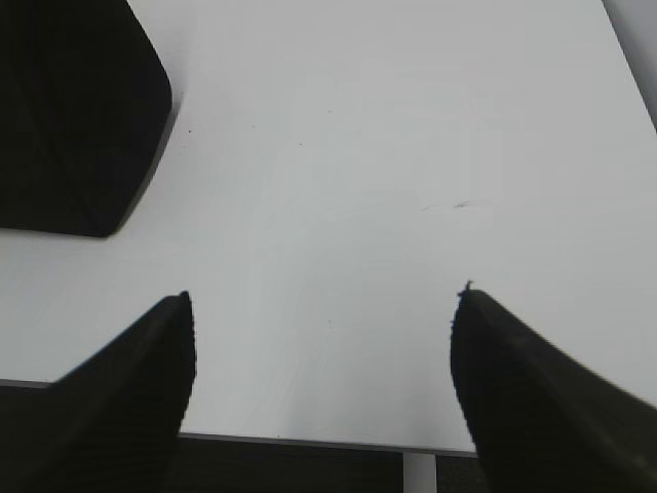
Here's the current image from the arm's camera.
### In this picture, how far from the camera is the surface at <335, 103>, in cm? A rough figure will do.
45 centimetres.

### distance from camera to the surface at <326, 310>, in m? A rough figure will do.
Somewhere near 0.34 metres.

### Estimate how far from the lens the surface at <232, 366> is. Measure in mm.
It's roughly 319 millimetres from the lens.

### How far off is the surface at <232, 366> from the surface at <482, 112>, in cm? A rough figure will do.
Somewhere around 30 centimetres.

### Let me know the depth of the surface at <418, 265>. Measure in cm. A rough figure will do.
About 36 centimetres from the camera.

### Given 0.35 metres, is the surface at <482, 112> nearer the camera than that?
Nope.

